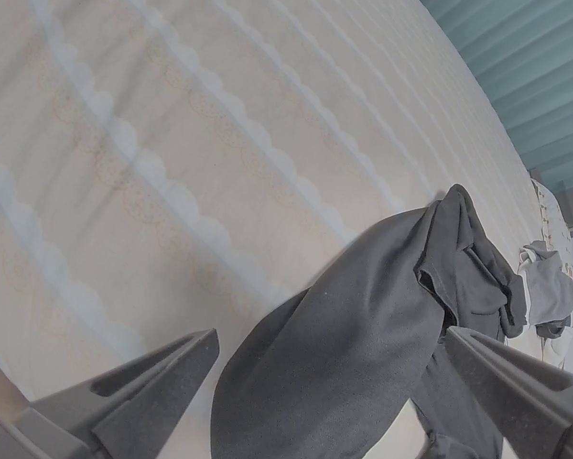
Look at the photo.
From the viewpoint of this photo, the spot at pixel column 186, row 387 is 3.1 inches away.
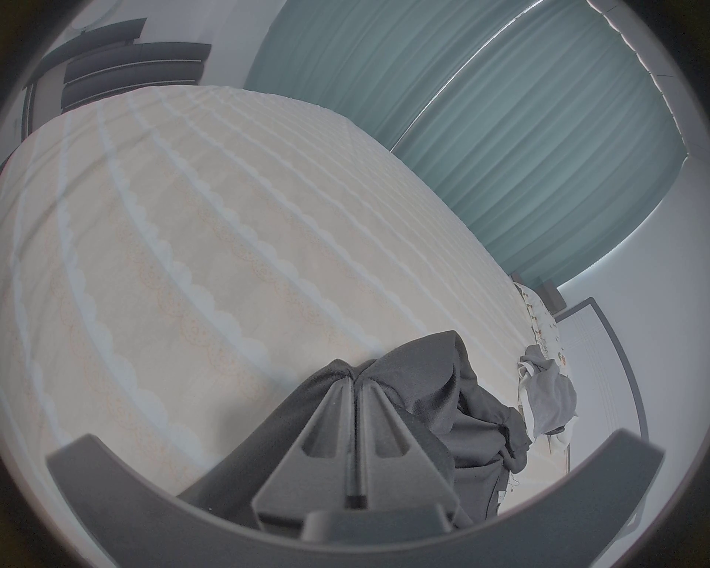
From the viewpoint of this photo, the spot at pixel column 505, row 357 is 14.6 inches away.
